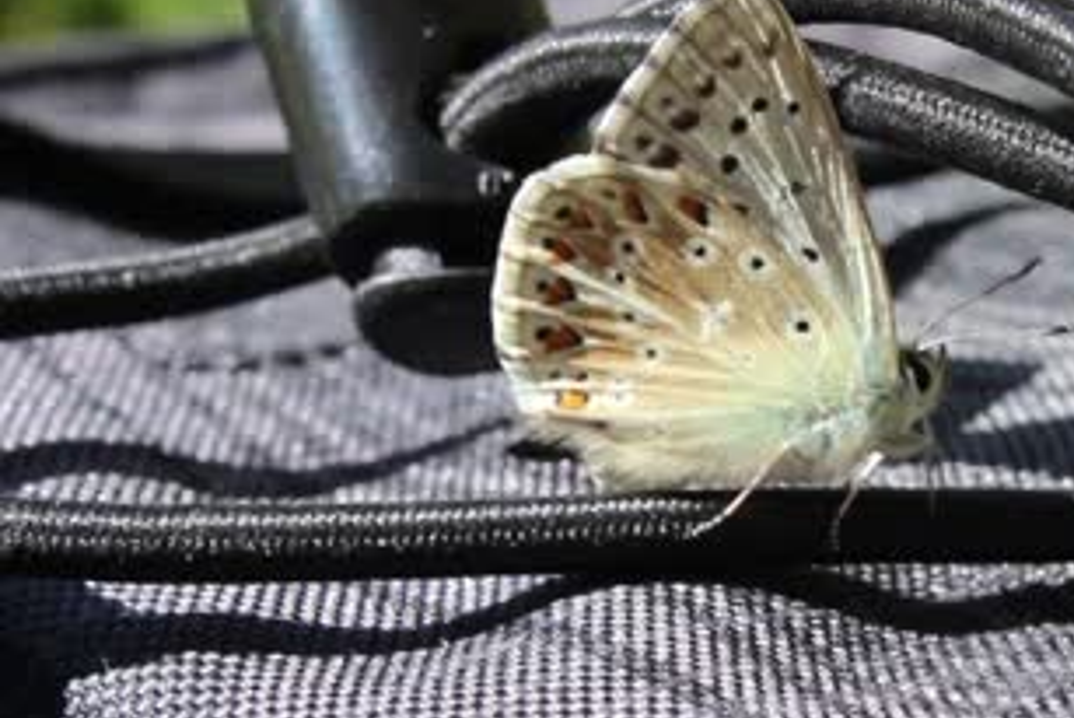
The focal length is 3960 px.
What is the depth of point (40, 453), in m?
0.17
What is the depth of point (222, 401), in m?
0.18
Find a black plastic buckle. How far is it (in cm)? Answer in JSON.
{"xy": [383, 92], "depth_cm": 16.8}
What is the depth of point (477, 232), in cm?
16.5
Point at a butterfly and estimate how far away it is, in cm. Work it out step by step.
Pixel: (711, 278)
Edges: (690, 5), (732, 502)
Span in pixels = √((732 - 690)² + (502 - 5)²) = 499 px
True span ≈ 1.9 cm
Depth = focal length · true span / span in pixels = 3960 · 1.9 / 499 = 15.1 cm
